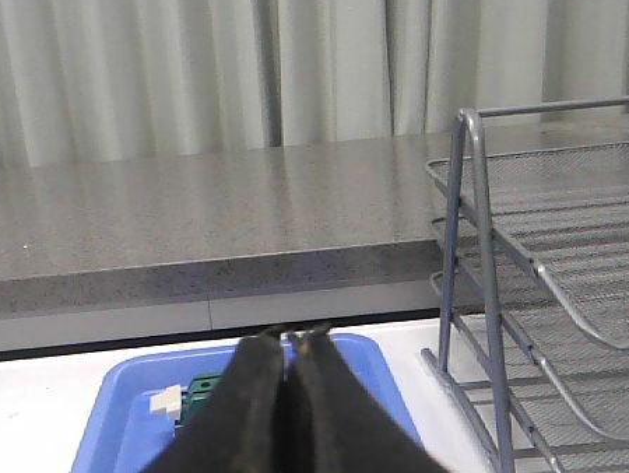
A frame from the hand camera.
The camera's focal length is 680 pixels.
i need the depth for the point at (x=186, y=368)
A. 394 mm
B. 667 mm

B

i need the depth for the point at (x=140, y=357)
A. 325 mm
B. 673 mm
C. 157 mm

B

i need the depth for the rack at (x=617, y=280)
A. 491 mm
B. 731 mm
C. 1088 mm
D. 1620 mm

A

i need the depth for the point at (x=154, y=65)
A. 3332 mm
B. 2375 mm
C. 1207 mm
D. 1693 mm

C

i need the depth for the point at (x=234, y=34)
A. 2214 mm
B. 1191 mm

B

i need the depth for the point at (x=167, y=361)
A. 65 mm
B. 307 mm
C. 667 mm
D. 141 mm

C

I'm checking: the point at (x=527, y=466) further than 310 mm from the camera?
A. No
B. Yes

B

